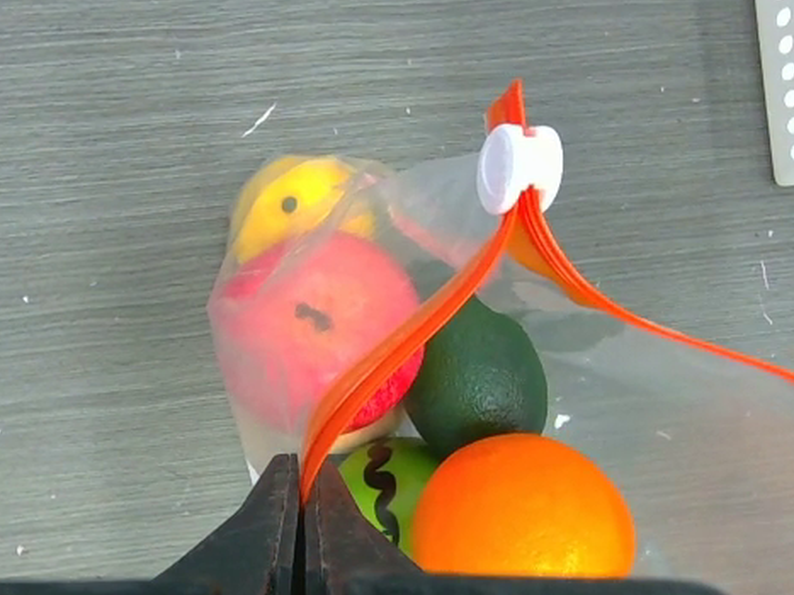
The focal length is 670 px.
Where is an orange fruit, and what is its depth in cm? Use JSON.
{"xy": [517, 504], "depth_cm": 21.9}
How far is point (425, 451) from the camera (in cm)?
28.0
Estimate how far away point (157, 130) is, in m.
0.358
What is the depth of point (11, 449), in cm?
35.8
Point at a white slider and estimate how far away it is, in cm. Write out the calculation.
Pixel: (517, 162)
Edge pixels: (478, 170), (561, 170)
Apparent size = 561 - 478 = 83 px
True size: about 1.4 cm
Depth = focal length * true size / apparent size = 670 * 1.4 / 83 = 11.3 cm
